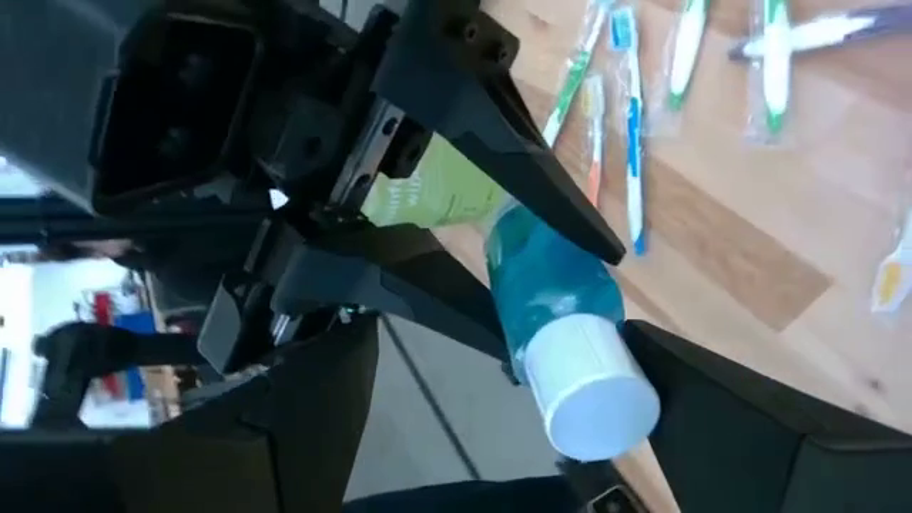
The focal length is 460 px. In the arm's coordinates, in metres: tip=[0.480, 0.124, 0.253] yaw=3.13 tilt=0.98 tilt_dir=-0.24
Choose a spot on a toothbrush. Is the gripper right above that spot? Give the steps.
Toothbrush: at (624, 43)
Spot straight below the gripper: (513, 333)
Gap right in the image ~ -0.150 m, ignoring height (the point only appears right of the landing spot because of the viewpoint)
Gap up in the image ~ 0.136 m
Image right, in the arm's axes = (cos(yaw), sin(yaw)) = (cos(3.13), sin(3.13)) = (-1.000, 0.012)
Image up, in the arm's axes = (-sin(yaw), cos(yaw)) = (-0.012, -1.000)
Move = gap right * image right + gap up * image up = -0.150 * (-1.000, 0.012) + 0.136 * (-0.012, -1.000) = (0.148, -0.138) m
Goal = tip + move = (0.480, 0.124) + (0.148, -0.138) = (0.628, -0.014) m
Length of the move = sqrt(0.148**2 + (-0.138)**2) = 0.202 m
Lined up (within 0.02 m)? 0.202 >= 0.02, so no
